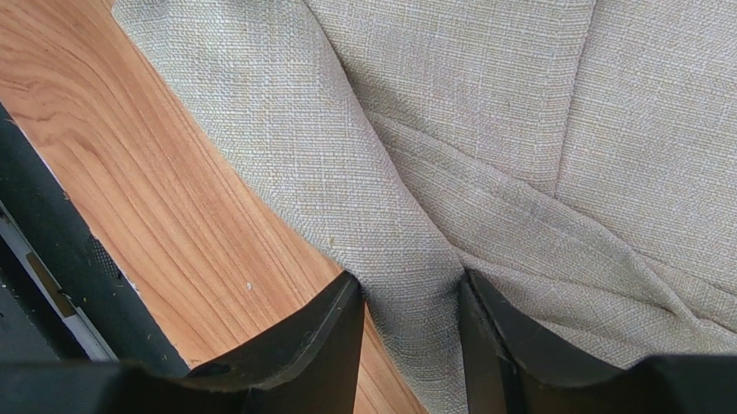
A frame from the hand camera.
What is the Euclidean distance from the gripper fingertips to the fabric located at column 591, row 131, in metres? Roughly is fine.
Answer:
It measures 0.07 metres.
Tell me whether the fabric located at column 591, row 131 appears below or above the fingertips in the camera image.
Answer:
The fabric located at column 591, row 131 appears above the fingertips in the camera image.
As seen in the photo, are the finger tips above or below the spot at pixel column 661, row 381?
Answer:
The finger tips appear above the spot at pixel column 661, row 381 in the photo.
